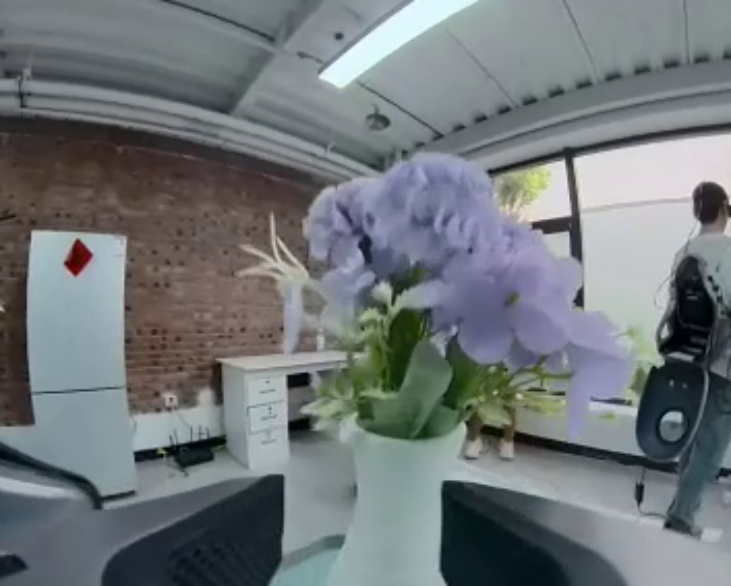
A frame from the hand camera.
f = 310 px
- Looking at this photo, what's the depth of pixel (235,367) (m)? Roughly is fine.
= 2.0
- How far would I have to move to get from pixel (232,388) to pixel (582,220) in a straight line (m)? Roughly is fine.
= 3.0
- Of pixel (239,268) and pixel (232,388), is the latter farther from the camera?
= no
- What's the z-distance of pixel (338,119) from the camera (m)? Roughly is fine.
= 2.7
